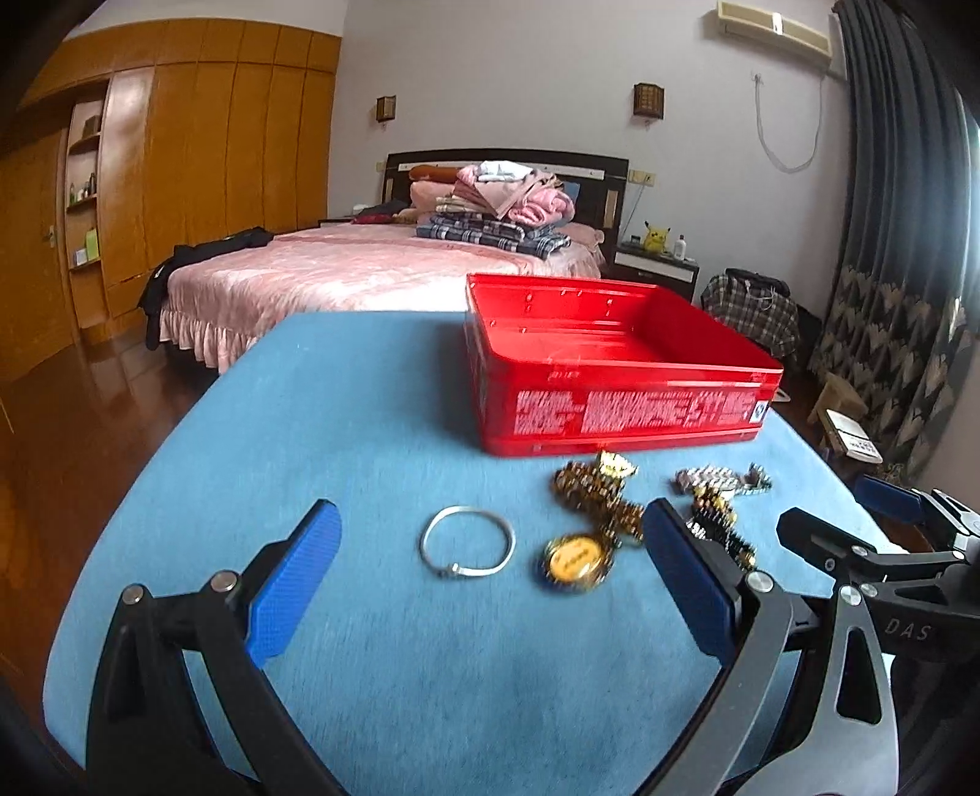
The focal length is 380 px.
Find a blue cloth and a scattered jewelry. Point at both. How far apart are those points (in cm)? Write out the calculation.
Blue cloth: pixel (416, 681), depth ~ 11.5 cm
Scattered jewelry: pixel (454, 570), depth ~ 15.7 cm
Gap across the image ~ 3.4 cm
Depth gap = 15.7 - 11.5 = 4.2 cm
Distance = sqrt(gap across the image**2 + depth gap**2) = sqrt(3.4**2 + 4.2**2) = 5.4 cm
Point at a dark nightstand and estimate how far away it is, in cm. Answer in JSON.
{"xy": [634, 264], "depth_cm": 187.2}
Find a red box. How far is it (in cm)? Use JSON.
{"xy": [580, 366], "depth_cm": 21.0}
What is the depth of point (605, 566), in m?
0.165
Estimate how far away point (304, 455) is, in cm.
22.3
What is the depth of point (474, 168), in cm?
130.2
